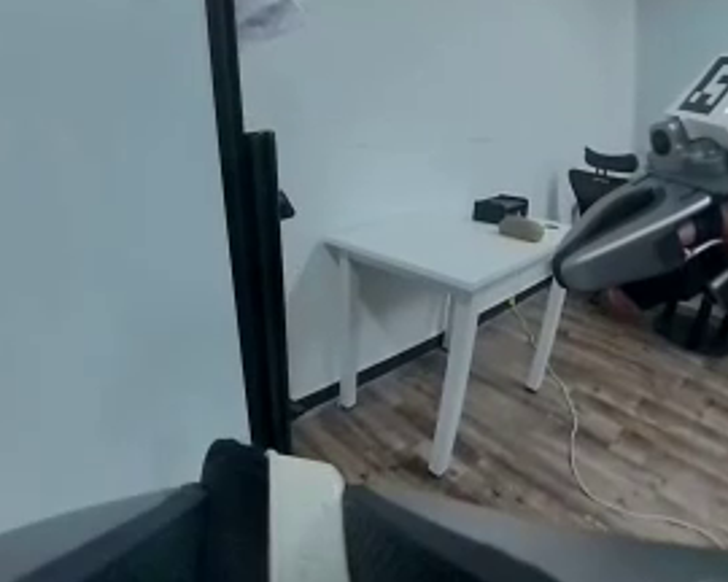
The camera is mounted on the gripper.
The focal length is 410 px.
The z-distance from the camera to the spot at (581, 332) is 2.524 meters.
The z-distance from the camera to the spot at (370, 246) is 1.404 meters.
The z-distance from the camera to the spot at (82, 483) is 0.248 meters.
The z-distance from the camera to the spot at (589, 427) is 1.743 meters.
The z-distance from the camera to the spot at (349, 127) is 1.437 meters.
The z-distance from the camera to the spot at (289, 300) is 1.481 meters.
